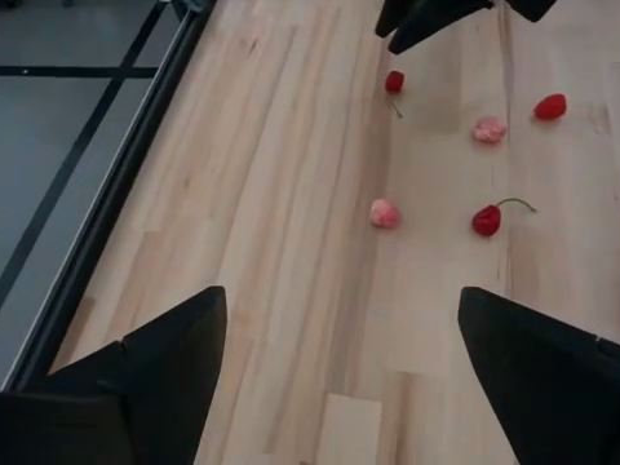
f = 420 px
So how far away from us is the surface at (598, 204) in this picture?
36.9 cm.
Which sits in front relative to the camera, the surface at (340, 110) or the surface at (548, 395)?
The surface at (548, 395).
Does the camera see the surface at (386, 84) at a greater distance than the surface at (516, 384)? Write 1 for yes and 0 for no.
1
